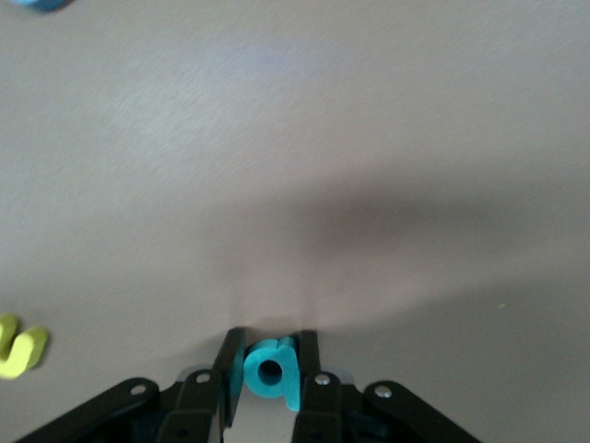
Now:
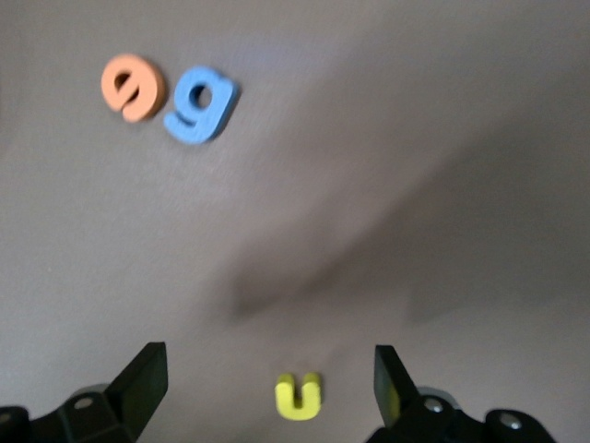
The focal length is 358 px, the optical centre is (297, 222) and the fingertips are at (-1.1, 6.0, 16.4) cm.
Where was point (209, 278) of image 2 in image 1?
out of view
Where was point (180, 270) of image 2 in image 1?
out of view
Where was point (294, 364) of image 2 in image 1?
[26, 308]
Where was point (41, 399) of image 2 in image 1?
out of view
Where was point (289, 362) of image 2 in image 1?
[22, 305]
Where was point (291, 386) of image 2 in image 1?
[8, 331]
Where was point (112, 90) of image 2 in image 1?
out of view
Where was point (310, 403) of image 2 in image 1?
[16, 359]
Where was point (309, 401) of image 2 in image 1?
[16, 356]
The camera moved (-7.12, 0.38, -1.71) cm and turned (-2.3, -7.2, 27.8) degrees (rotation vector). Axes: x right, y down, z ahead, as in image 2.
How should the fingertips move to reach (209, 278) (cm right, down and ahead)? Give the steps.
Match in image 1: out of view, so can't triangulate
Depth by eye ≈ 18.5 cm
Right of the camera = (x - centre x) * depth / focal length = (209 - 297) * 18.5 / 358 = -4.5 cm
Down from the camera = (y - centre y) * depth / focal length = (278 - 222) * 18.5 / 358 = 2.9 cm
Offset = (right, down, depth) - fingertips = (-4.5, 2.9, 18.5) - (-1.1, 6.0, 16.4) = (-3.4, -3.1, 2.1) cm
If I closed now, would that point be between the fingertips? no
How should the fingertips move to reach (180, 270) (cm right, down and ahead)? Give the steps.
Match in image 1: out of view, so can't triangulate
Depth by eye ≈ 18.6 cm
Right of the camera = (x - centre x) * depth / focal length = (180 - 297) * 18.6 / 358 = -6.1 cm
Down from the camera = (y - centre y) * depth / focal length = (270 - 222) * 18.6 / 358 = 2.5 cm
Offset = (right, down, depth) - fingertips = (-6.1, 2.5, 18.6) - (-1.1, 6.0, 16.4) = (-5.0, -3.5, 2.2) cm
If I closed now, would that point be between the fingertips? no
